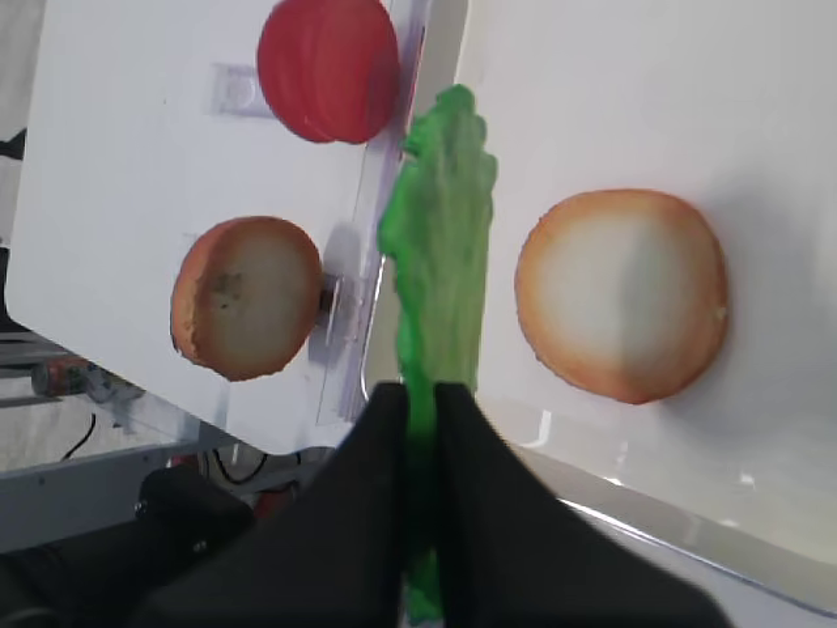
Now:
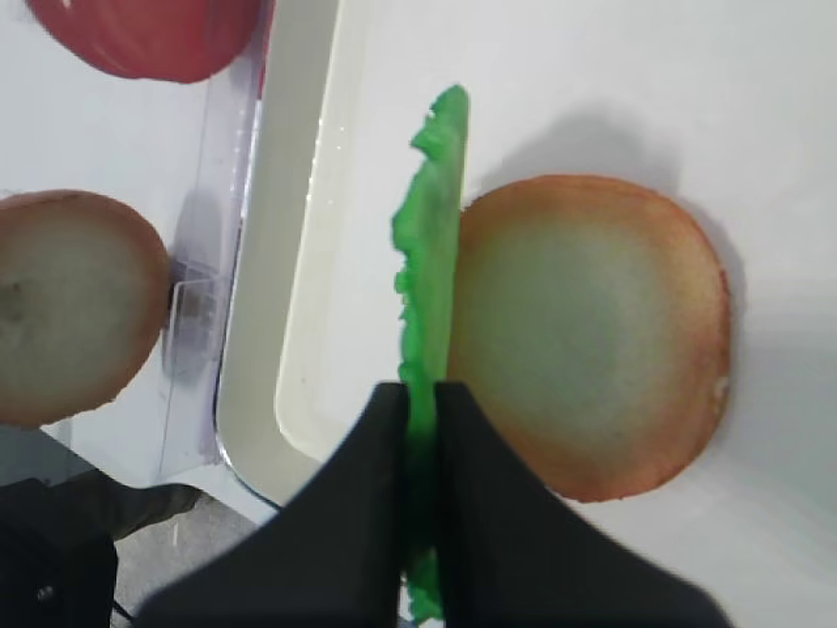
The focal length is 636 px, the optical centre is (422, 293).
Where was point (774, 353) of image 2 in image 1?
[757, 295]
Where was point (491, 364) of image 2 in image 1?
[565, 314]
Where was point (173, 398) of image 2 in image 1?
[320, 376]
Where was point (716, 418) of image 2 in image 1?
[719, 335]
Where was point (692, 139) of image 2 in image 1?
[694, 162]
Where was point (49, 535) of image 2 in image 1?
[203, 502]
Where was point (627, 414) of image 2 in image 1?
[659, 337]
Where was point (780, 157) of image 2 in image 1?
[750, 169]
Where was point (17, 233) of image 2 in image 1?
[242, 240]
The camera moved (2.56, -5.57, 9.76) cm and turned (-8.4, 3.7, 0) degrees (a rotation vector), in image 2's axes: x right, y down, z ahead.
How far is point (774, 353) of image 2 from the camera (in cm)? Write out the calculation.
Match in image 1: (757, 295)
Lens distortion: small
With the camera's turn undone = (757, 295) rotated by (8.4, -3.7, 0) degrees = (709, 202)
Shift in y = 202 - 353 = -151 px
Pixels from centre = 202 - 293 = -91 px
Depth = (focal length × move down - pixels from centre × move ahead) / shift = (636 × (-5.57) - (-91) × 9.76) / (-151) = (-3542.52 - (-888.16)) / (-151) = -2654.36 / (-151) = 17.6 cm
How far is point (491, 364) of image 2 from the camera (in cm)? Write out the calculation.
Match in image 1: (565, 314)
Lens distortion: small
With the camera's turn undone = (565, 314) rotated by (8.4, -3.7, 0) degrees = (523, 221)
Shift in y = 221 - 364 = -143 px
Pixels from centre = 221 - 293 = -72 px
Depth = (focal length × move down - pixels from centre × move ahead) / shift = (636 × (-5.57) - (-72) × 9.76) / (-143) = (-3542.52 - (-702.72)) / (-143) = -2839.8 / (-143) = 19.9 cm
